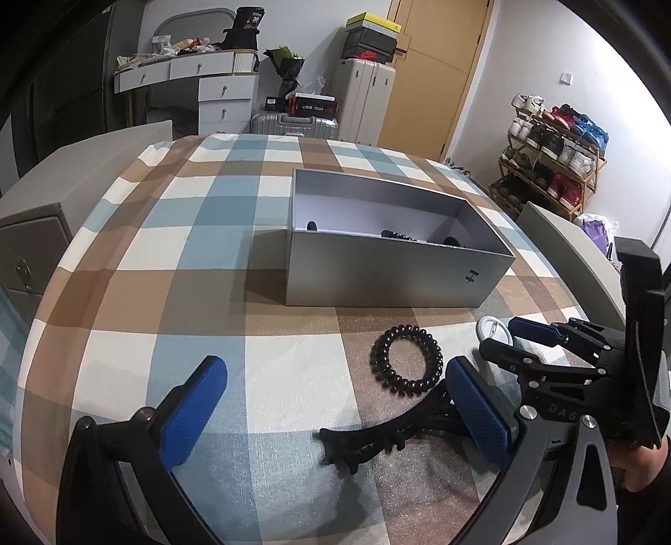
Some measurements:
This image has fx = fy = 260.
distance camera to the surface at (407, 326) (cm) = 18
the surface at (211, 123) or the surface at (367, 297) nearer camera = surface at (367, 297)
the surface at (410, 74) z distance from camera (cm) = 152
farther object (the surface at (230, 95) | the surface at (395, 112)) = surface at (395, 112)
measured depth of the surface at (302, 472) (cm) = 11
